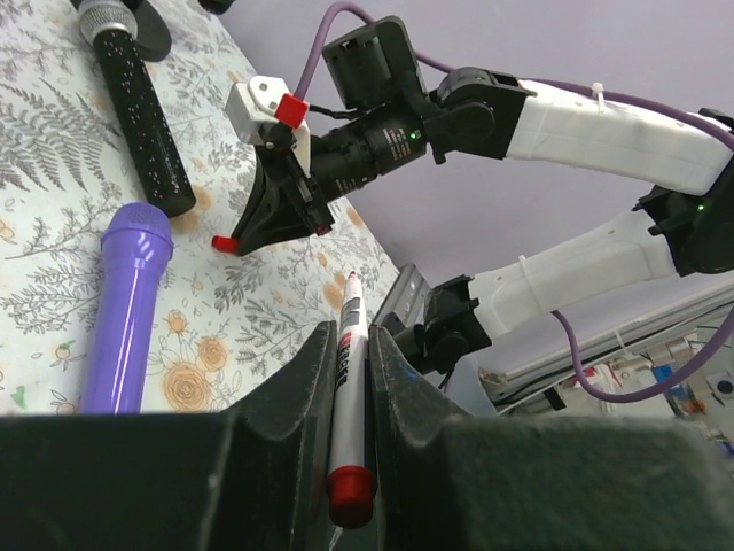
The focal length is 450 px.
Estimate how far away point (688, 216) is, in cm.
39.7
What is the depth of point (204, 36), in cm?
64.2
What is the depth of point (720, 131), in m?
0.362
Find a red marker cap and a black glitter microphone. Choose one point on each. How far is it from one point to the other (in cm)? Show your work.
Red marker cap: pixel (352, 484), depth: about 8.4 cm
Black glitter microphone: pixel (108, 23), depth: about 41.4 cm
Difference across the image: about 36.1 cm
Depth difference = 41.4 - 8.4 = 33.0 cm
Distance = sqrt(difference across the image^2 + depth difference^2) = sqrt(36.1^2 + 33.0^2) = 48.9 cm
